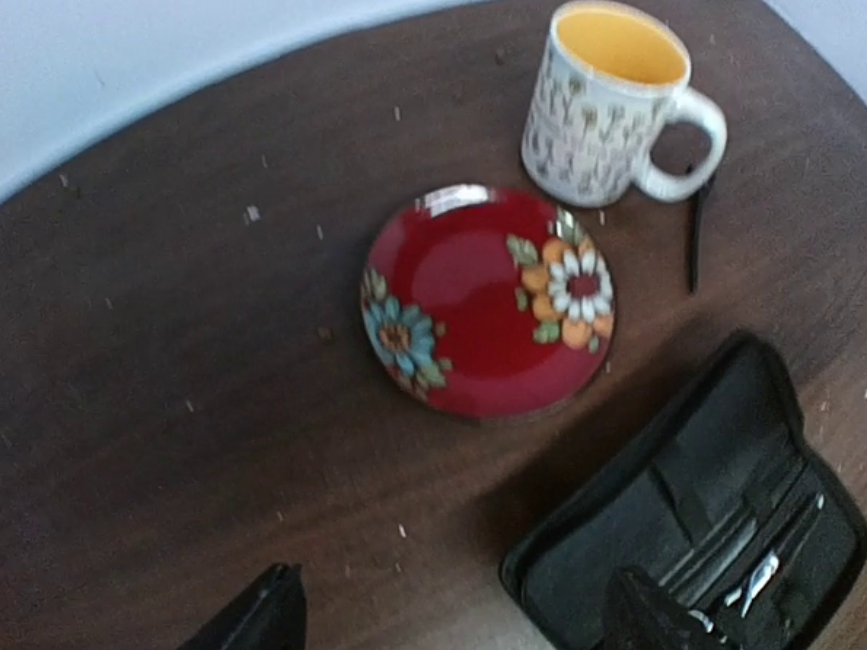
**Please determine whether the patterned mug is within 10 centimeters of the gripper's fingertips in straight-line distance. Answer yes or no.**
No.

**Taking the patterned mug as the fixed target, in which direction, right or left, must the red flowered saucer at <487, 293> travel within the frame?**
Right.

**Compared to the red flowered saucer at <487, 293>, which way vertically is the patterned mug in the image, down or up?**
Up.

